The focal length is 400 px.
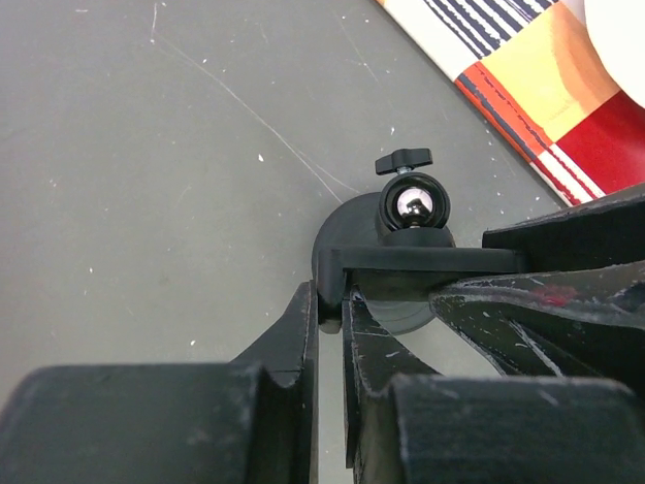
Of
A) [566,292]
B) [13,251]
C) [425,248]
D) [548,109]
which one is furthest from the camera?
[13,251]

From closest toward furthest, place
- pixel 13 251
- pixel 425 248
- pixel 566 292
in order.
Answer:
pixel 566 292 → pixel 425 248 → pixel 13 251

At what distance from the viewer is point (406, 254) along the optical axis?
129 mm

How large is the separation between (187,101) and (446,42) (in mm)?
228

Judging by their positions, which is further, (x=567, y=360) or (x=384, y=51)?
(x=384, y=51)

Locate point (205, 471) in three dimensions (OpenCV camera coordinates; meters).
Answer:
(-0.010, 0.020, 0.034)

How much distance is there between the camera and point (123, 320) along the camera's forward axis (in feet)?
1.076

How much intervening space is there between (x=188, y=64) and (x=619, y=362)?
383 mm

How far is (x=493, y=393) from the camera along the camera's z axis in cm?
3.2

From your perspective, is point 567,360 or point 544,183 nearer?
point 567,360

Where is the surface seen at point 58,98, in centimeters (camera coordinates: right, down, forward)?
(-23.9, -13.0, 36.5)

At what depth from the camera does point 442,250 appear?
13.0 centimetres

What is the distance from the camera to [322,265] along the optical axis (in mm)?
129

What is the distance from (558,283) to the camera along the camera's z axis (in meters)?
0.092

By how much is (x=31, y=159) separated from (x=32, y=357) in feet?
0.560

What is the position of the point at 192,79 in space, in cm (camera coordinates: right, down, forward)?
(-11.6, -14.4, 35.9)

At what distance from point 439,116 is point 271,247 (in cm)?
17.8

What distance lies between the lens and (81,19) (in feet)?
1.237

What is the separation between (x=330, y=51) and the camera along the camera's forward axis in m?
0.354

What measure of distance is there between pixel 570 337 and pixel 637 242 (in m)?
0.041

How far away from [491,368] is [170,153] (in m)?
0.316

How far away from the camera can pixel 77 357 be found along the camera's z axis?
1.068 ft
